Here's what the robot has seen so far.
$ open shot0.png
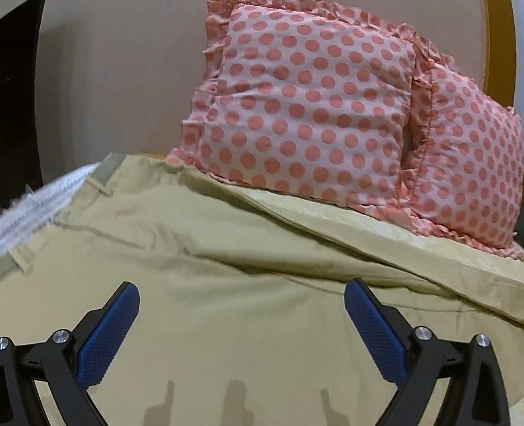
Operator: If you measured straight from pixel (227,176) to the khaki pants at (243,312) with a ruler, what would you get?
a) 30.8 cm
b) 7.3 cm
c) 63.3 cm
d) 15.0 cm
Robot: a) 30.8 cm
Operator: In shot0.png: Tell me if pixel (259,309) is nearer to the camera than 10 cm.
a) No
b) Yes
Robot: a) No
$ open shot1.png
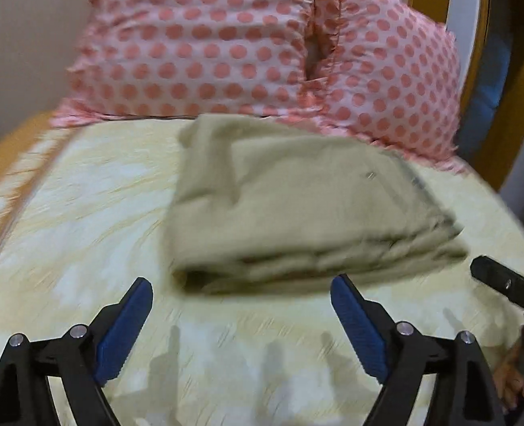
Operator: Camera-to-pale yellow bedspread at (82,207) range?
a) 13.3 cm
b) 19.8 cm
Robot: b) 19.8 cm
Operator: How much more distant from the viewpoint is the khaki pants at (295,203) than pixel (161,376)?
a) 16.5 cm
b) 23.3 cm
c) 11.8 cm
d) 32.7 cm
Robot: c) 11.8 cm
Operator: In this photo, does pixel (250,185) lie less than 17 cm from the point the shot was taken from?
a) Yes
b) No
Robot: b) No
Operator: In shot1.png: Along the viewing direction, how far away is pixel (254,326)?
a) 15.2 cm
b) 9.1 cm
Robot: a) 15.2 cm
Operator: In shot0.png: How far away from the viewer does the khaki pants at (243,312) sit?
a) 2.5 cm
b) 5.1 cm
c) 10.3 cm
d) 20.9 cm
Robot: d) 20.9 cm
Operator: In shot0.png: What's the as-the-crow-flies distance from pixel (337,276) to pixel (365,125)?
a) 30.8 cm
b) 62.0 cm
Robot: a) 30.8 cm
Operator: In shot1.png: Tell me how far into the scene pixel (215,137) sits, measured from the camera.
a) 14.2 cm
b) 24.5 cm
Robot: b) 24.5 cm
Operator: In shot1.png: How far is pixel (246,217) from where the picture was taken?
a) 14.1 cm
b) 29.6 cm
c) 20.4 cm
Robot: c) 20.4 cm
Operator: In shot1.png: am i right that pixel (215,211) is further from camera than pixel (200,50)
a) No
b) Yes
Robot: a) No
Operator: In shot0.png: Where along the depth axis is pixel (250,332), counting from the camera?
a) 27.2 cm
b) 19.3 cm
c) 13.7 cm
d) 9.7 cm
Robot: b) 19.3 cm
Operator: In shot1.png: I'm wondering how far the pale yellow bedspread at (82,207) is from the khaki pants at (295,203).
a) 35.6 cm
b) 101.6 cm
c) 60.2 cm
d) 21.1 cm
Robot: d) 21.1 cm
